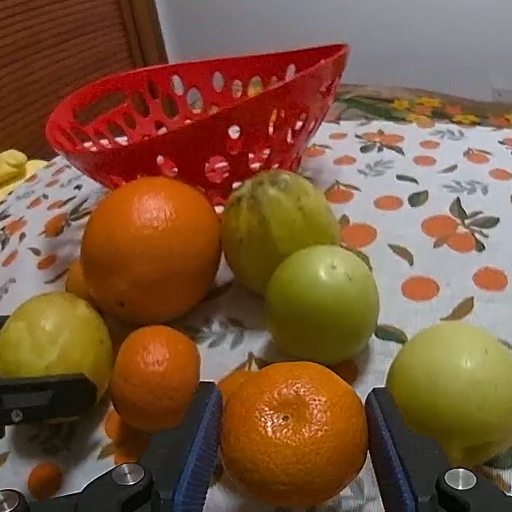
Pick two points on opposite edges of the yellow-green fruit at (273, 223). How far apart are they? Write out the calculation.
Actual size ~ 5.7 cm
Opposite edges: (225, 257), (320, 192)
Size in pixels = sqrt((320 - 225)**2 + (257 - 192)**2) = 115 px
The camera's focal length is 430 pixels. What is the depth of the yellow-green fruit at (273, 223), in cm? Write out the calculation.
Depth = focal length * actual size / size in pixels = 430 * 5.7 / 115 = 21.3 cm
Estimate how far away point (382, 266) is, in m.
0.245
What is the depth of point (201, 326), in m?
0.228
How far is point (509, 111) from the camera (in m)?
1.176
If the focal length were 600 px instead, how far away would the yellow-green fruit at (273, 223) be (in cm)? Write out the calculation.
Depth = focal length * actual size / size in pixels = 600 * 5.7 / 115 = 29.7 cm
